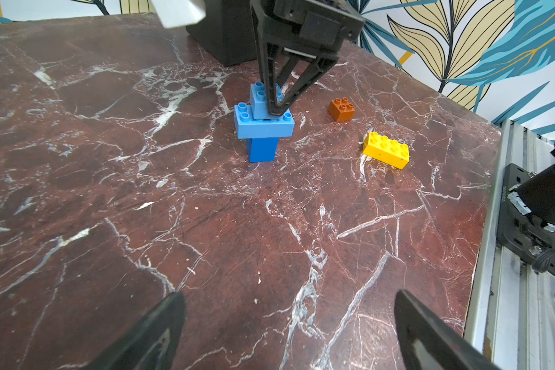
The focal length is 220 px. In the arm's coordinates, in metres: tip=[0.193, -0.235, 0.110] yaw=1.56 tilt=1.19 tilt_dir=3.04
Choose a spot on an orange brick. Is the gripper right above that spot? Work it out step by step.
Orange brick: at (340, 108)
Where the gripper would land: (258, 331)
Error right in the image ≈ 0.107 m
Error up in the image ≈ 0.291 m
Image right, in the arm's axes = (cos(yaw), sin(yaw)) = (cos(1.56), sin(1.56)) = (0.011, 1.000)
Image up, in the arm's axes = (-sin(yaw), cos(yaw)) = (-1.000, 0.011)
Move = error right * image right + error up * image up = 0.107 * (0.011, 1.000) + 0.291 * (-1.000, 0.011) = (-0.290, 0.110) m
Target = tip + move = (0.193, -0.235) + (-0.290, 0.110) = (-0.097, -0.125) m
Length of the move = sqrt((-0.290)^2 + 0.110^2) = 0.310 m
Lined up (within 0.02 m)? 0.310 >= 0.02, so no
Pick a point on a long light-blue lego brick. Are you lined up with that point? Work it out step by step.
Long light-blue lego brick: at (250, 128)
Where the gripper would land: (258, 331)
Error right in the image ≈ -0.031 m
Error up in the image ≈ 0.164 m
Image right, in the arm's axes = (cos(yaw), sin(yaw)) = (cos(1.56), sin(1.56)) = (0.011, 1.000)
Image up, in the arm's axes = (-sin(yaw), cos(yaw)) = (-1.000, 0.011)
Move = error right * image right + error up * image up = -0.031 * (0.011, 1.000) + 0.164 * (-1.000, 0.011) = (-0.164, -0.029) m
Target = tip + move = (0.193, -0.235) + (-0.164, -0.029) = (0.029, -0.264) m
Length of the move = sqrt((-0.164)^2 + (-0.029)^2) = 0.167 m
Lined up (within 0.02 m)? 0.167 >= 0.02, so no
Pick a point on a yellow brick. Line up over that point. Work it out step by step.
Yellow brick: at (385, 149)
Where the gripper would land: (258, 331)
Error right in the image ≈ 0.166 m
Error up in the image ≈ 0.213 m
Image right, in the arm's axes = (cos(yaw), sin(yaw)) = (cos(1.56), sin(1.56)) = (0.011, 1.000)
Image up, in the arm's axes = (-sin(yaw), cos(yaw)) = (-1.000, 0.011)
Move = error right * image right + error up * image up = 0.166 * (0.011, 1.000) + 0.213 * (-1.000, 0.011) = (-0.211, 0.168) m
Target = tip + move = (0.193, -0.235) + (-0.211, 0.168) = (-0.018, -0.067) m
Length of the move = sqrt((-0.211)^2 + 0.168^2) = 0.270 m
Lined up before moving (within 0.02 m)? 0.270 >= 0.02, so no
